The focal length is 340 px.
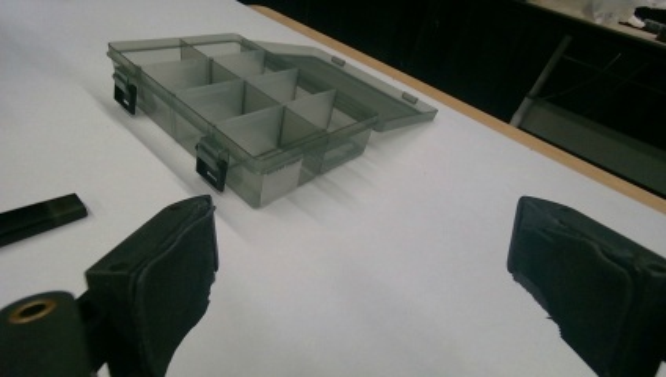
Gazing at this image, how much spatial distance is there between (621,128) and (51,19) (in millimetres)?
1948

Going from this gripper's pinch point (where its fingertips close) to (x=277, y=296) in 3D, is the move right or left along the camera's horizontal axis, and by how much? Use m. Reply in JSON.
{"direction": "left", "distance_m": 0.039}

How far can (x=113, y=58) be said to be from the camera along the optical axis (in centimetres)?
27.7

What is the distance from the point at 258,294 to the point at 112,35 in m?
0.385

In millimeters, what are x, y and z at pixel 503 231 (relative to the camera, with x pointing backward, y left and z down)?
(-271, -136, 35)

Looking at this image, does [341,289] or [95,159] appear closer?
[341,289]

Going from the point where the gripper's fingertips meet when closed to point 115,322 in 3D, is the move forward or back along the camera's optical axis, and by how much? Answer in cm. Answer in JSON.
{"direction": "back", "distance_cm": 5.3}

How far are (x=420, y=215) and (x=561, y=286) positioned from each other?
0.619 feet

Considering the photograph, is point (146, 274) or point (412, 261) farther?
point (412, 261)

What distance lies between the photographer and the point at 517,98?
1617 millimetres

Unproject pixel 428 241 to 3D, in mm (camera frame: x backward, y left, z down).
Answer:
(-243, -68, 38)

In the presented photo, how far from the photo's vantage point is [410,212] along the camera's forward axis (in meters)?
0.264

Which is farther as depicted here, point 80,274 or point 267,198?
point 267,198

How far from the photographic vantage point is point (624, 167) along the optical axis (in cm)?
142.1

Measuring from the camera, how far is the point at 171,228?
0.074 metres

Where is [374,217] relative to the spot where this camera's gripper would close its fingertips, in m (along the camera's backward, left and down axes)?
(-0.138, -0.022, 0.015)

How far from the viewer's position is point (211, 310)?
0.171 meters

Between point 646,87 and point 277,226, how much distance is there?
5.978 feet

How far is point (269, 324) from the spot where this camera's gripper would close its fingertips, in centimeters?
9.6

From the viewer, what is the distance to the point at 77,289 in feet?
0.539

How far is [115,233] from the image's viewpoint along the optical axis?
19.3cm

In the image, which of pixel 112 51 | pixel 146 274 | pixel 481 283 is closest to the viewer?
pixel 146 274

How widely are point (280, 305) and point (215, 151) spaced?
10.3cm

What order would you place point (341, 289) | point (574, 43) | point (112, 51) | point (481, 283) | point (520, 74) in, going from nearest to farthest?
point (341, 289) < point (481, 283) < point (112, 51) < point (574, 43) < point (520, 74)

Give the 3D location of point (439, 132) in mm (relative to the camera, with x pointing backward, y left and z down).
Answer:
(-385, -120, -63)

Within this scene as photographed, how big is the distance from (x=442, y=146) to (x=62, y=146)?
32.8 cm

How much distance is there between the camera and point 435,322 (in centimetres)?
19.4
